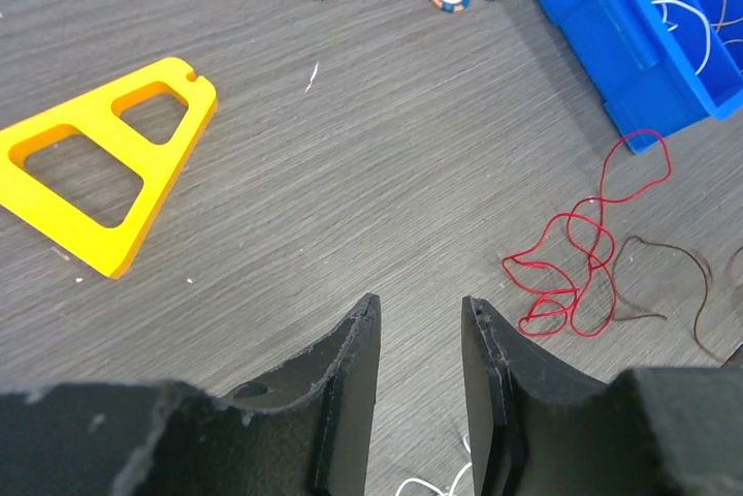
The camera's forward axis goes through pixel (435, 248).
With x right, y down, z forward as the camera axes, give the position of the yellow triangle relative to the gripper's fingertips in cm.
(-17.9, -2.0, 9.3)
